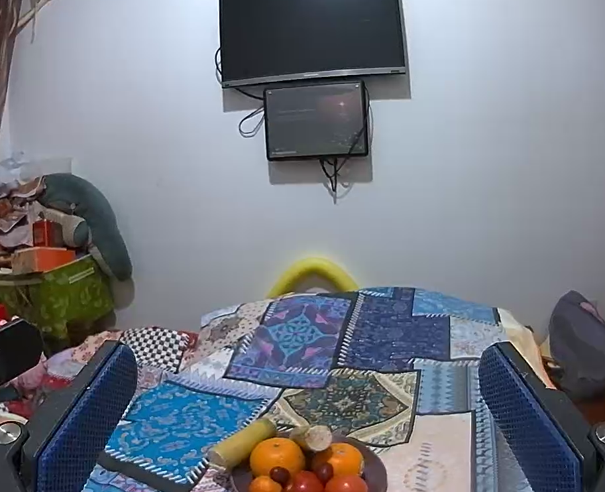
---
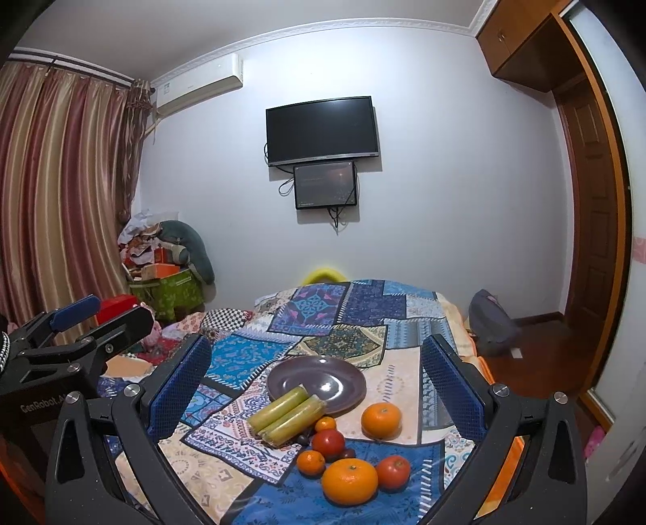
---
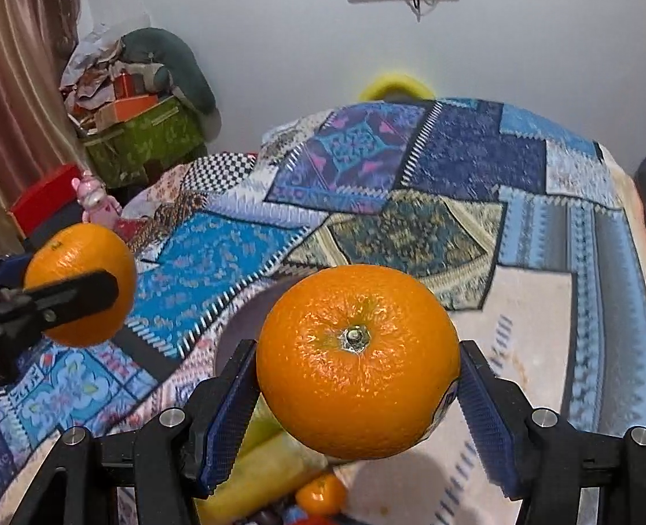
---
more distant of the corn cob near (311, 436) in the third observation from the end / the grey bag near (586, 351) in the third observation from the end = grey bag
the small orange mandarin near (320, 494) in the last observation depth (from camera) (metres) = 0.20
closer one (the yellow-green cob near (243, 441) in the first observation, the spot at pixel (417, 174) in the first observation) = yellow-green cob near (243, 441) in the first observation
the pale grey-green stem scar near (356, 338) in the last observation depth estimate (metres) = 0.09
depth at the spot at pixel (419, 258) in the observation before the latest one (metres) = 1.58
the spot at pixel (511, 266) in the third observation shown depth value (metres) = 0.36
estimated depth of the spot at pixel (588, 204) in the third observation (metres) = 0.38
